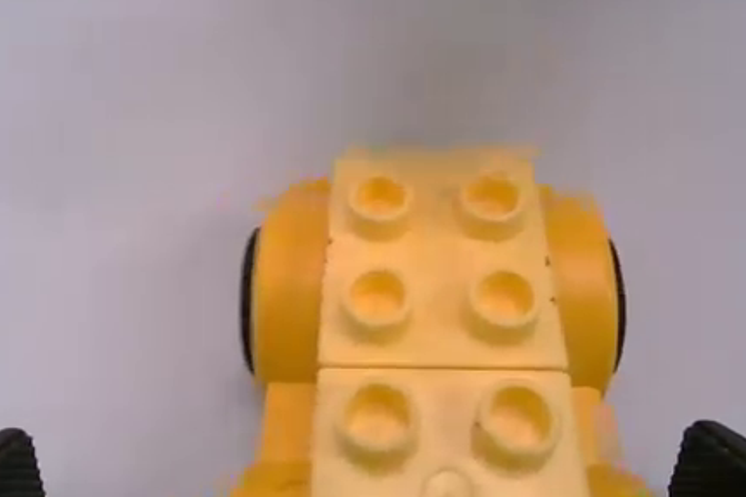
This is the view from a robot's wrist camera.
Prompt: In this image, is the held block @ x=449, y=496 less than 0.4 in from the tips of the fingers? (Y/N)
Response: N

